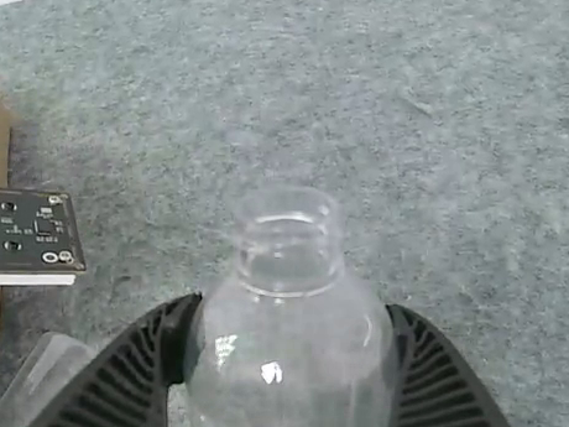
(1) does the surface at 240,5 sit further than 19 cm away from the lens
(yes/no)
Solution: yes
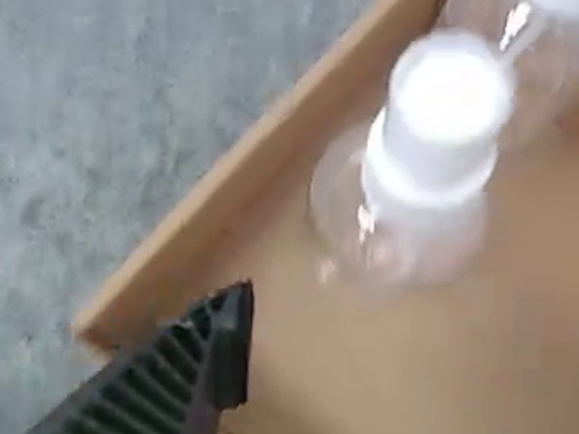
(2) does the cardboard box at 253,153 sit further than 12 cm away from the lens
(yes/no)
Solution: yes
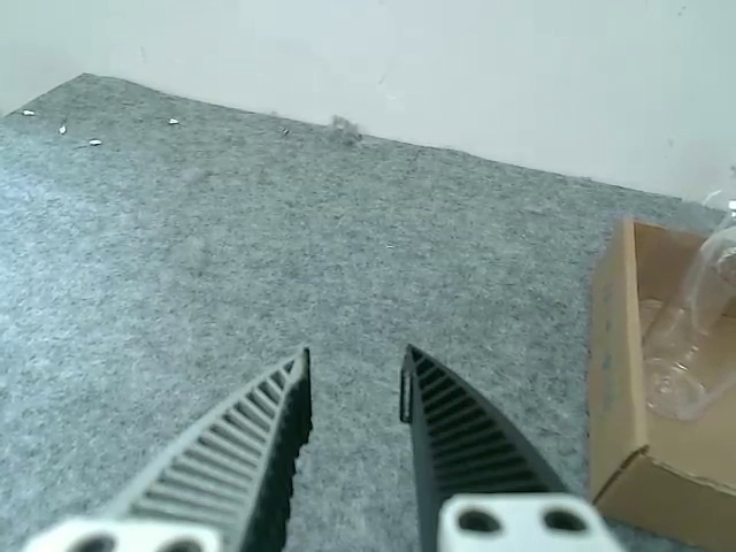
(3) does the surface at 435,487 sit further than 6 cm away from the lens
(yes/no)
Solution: yes
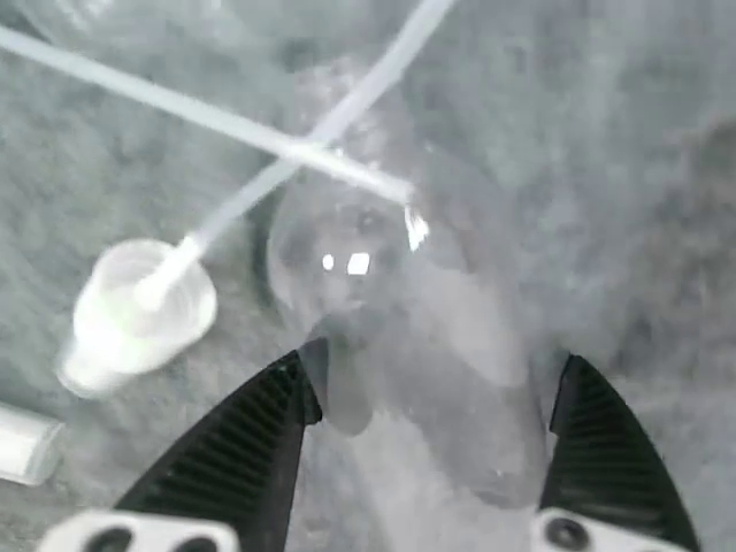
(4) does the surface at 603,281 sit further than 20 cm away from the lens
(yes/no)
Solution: no
